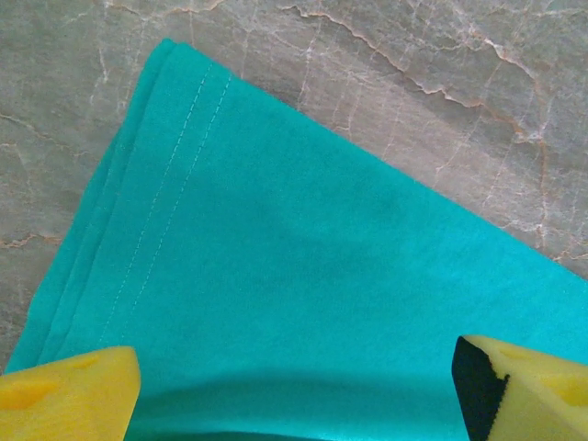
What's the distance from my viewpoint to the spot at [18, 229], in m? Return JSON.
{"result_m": 0.127}

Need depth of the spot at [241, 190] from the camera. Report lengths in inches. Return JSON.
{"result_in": 5.0}

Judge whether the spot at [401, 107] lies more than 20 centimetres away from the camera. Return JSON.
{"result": false}

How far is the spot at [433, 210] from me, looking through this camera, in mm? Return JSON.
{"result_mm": 135}

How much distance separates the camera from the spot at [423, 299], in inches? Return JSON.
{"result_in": 5.7}

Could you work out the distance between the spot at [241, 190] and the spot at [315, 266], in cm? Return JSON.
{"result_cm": 4.0}

